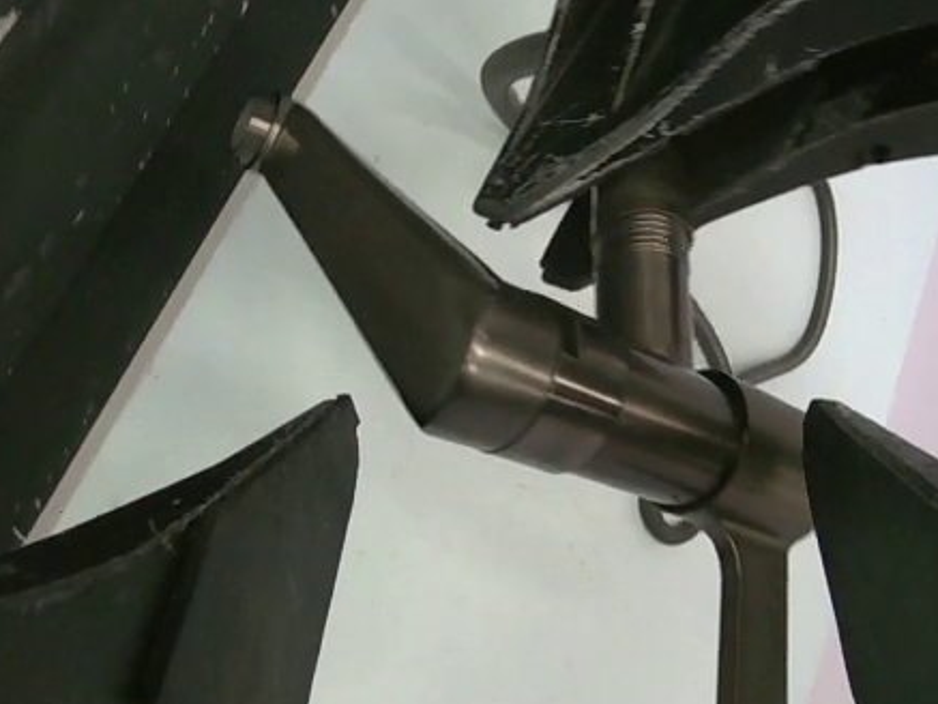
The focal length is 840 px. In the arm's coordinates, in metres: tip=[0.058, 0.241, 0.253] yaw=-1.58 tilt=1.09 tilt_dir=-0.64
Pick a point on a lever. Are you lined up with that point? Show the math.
Lever: pixel (503, 372)
Going straight down, the gripper lands at: (579, 407)
Gap right in the image ≈ -0.022 m
Gap up in the image ≈ 0.010 m
Image right, in the arm's axes = (cos(yaw), sin(yaw)) = (cos(-1.58), sin(-1.58)) = (-0.009, -1.000)
Image up, in the arm's axes = (-sin(yaw), cos(yaw)) = (1.000, -0.009)
Move = gap right × image right + gap up × image up = -0.022 × (-0.009, -1.000) + 0.010 × (1.000, -0.009) = (0.010, 0.022) m
New position = tip + move = (0.058, 0.241) + (0.010, 0.022) = (0.068, 0.263) m
Length of the move = √(0.010² + 0.022²) = 0.024 m
Lined up (within 0.02 m)? 0.024 ≥ 0.02, so no
